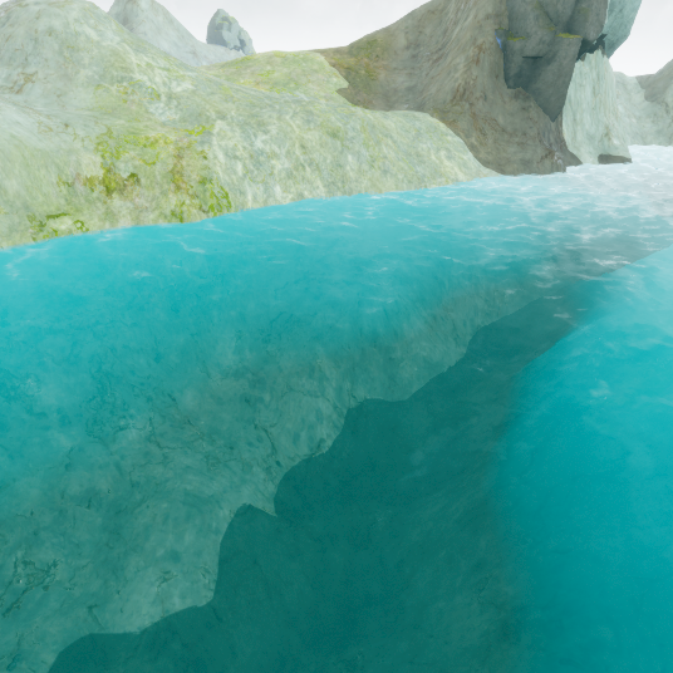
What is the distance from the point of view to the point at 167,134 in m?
17.2

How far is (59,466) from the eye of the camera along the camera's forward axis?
11.0 meters

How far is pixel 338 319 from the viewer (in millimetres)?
16299

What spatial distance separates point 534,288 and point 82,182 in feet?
73.5

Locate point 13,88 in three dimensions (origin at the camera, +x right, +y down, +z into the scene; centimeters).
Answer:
(-1412, -1086, 1747)

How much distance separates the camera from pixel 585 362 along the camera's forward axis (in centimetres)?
1189

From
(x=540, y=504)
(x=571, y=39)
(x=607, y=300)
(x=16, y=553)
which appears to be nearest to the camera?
(x=540, y=504)

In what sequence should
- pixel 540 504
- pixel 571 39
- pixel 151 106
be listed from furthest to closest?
pixel 571 39 > pixel 151 106 > pixel 540 504

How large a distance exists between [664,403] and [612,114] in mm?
38247

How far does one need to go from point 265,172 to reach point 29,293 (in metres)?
10.7

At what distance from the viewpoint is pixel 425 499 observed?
14.1 metres

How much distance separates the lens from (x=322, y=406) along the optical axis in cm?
1578

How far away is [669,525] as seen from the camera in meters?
7.41

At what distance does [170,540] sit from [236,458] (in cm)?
301

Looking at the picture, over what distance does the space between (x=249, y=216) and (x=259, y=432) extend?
368 inches

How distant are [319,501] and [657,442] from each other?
34.5 feet

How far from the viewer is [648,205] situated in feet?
111

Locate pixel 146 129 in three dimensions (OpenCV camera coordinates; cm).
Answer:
(-817, -891, 1715)

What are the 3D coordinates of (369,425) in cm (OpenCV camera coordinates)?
(140, 365, 1677)

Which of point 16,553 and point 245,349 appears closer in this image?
point 16,553

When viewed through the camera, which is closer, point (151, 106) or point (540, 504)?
point (540, 504)

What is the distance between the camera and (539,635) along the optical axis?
25.8 ft

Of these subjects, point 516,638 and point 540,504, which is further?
point 540,504
